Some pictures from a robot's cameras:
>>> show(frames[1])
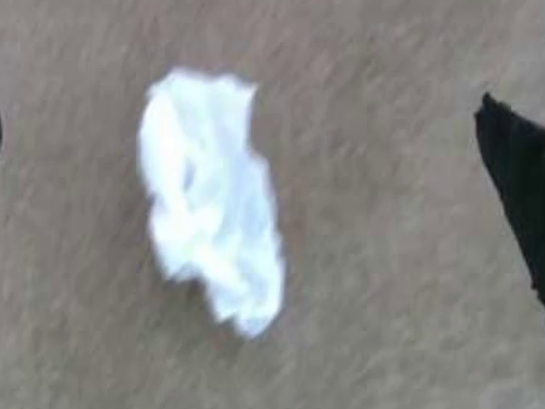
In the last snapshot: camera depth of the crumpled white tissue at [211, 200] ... 19 centimeters
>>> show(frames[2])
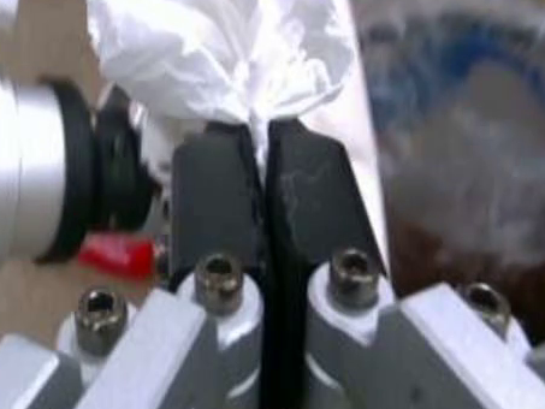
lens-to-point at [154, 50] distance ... 13 centimeters
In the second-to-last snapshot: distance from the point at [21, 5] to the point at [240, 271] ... 11 centimeters
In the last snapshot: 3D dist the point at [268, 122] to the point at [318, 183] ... 2 centimeters
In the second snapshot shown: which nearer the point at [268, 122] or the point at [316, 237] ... the point at [316, 237]
